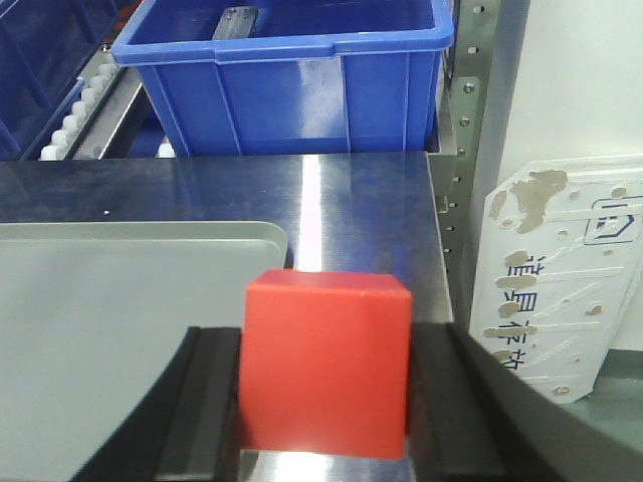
[request] Say the depth of the point at (433, 167).
[reply] About 598 mm.
[request] How far away from the viewer does the red block located at (328, 371) sit?
[reply] About 100 mm.
[request] What's the camera depth reading for the white perforated plate located at (562, 280)?
[reply] About 950 mm.
